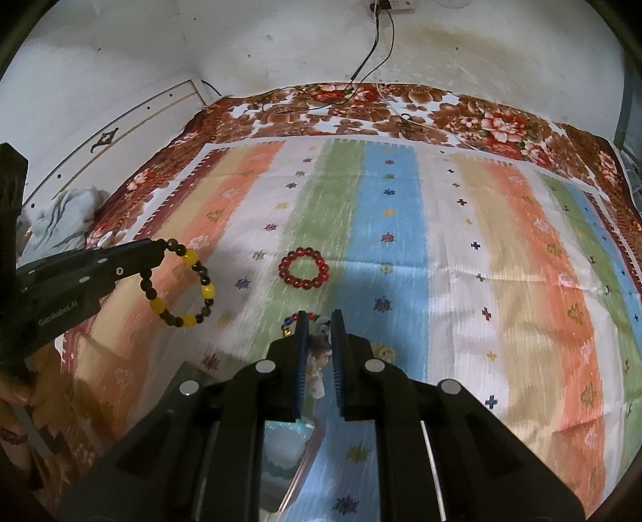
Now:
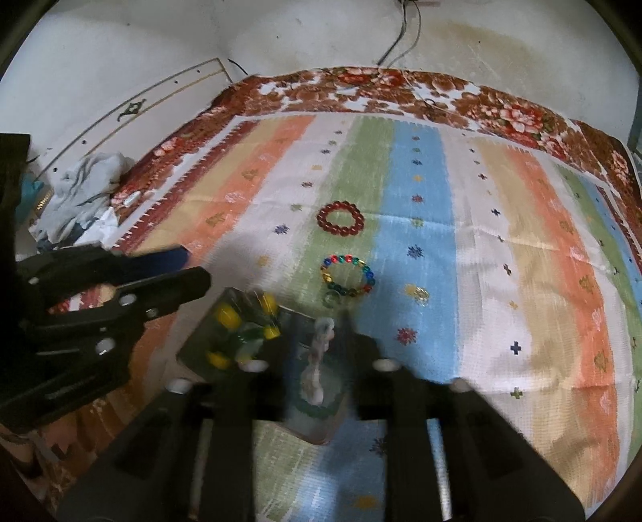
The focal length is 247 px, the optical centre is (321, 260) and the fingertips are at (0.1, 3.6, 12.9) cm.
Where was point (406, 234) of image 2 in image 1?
[374, 284]
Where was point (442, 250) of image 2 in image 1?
[413, 300]
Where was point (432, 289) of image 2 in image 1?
[399, 348]
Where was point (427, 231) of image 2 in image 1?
[398, 278]
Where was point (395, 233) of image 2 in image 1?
[362, 282]
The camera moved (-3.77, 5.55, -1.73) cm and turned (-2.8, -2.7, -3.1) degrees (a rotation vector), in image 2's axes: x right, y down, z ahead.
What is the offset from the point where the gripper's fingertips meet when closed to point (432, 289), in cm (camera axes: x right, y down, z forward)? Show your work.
Match in image 1: (399, 348)
Lens distortion: too large to triangulate
Depth ≈ 27.0 cm
Right of the camera ≈ 13.2 cm
Down from the camera ≈ 3.5 cm
From the fingertips = (right, down, depth) − fingertips = (13.2, 3.5, 27.0) − (0.1, 3.6, 12.9) = (13.1, -0.1, 14.1) cm
Between the fingers? no
